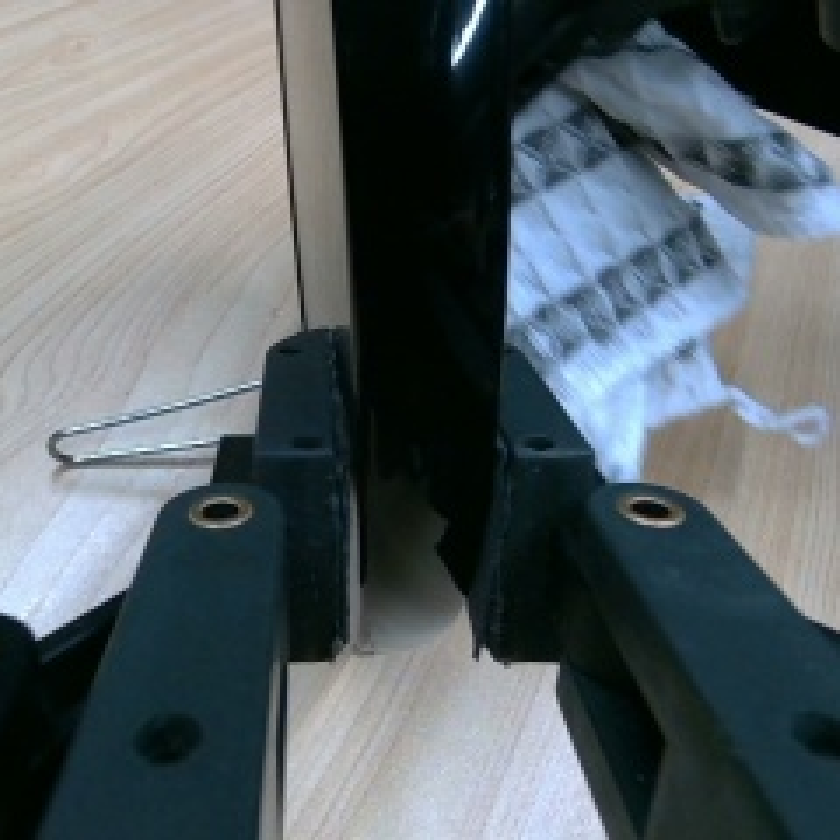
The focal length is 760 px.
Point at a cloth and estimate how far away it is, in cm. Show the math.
Position in the image: (628, 285)
Edges: (682, 416), (690, 52)
Apparent size = sqrt((690 - 682)**2 + (416 - 52)**2) = 364 px
Real size ~ 8.3 cm
Depth = focal length * real size / apparent size = 760 * 8.3 / 364 = 17.3 cm
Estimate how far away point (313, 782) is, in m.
0.165
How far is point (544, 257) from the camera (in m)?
0.168
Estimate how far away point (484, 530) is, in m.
0.087
